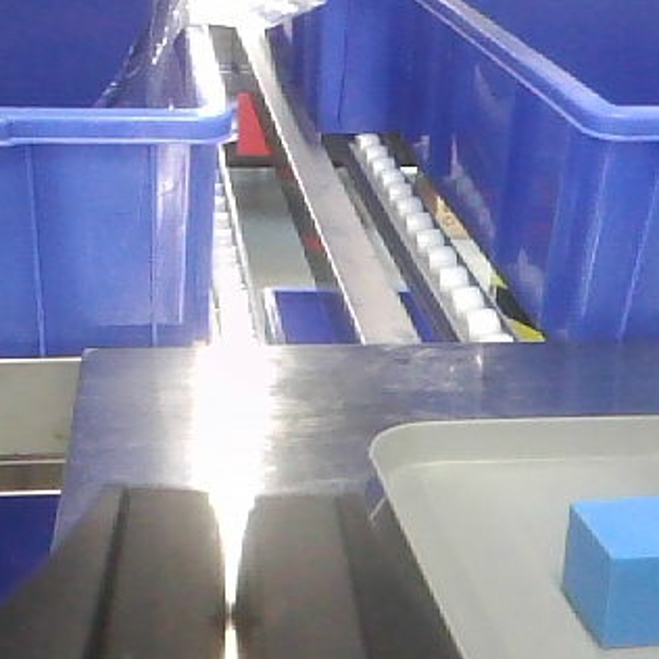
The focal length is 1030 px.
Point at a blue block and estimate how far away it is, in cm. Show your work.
Pixel: (635, 570)
Opposite edges: (640, 497), (640, 645)
Apparent size = 645 − 497 = 148 px
True size ≈ 4.8 cm
Distance from the camera = focal length × true size / apparent size = 1030 × 4.8 / 148 = 33.4 cm
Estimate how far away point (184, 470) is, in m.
0.444
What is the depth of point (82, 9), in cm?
90.1
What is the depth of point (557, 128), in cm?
60.5
